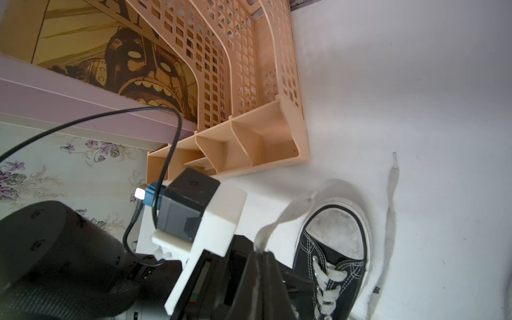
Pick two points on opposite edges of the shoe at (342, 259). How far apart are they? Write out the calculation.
Actual size: about 9.2 cm
Opposite edges: (294, 258), (370, 260)
Apparent size = sqrt((370 - 294)^2 + (260 - 258)^2) = 76 px
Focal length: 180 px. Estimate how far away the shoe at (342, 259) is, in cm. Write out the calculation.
Distance = focal length * actual size / apparent size = 180 * 9.2 / 76 = 21.8 cm
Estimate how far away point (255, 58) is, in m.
0.362
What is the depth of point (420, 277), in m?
0.198
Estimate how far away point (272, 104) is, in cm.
22.8
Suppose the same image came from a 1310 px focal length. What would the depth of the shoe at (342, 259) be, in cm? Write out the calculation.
Distance = focal length * actual size / apparent size = 1310 * 9.2 / 76 = 158.6 cm
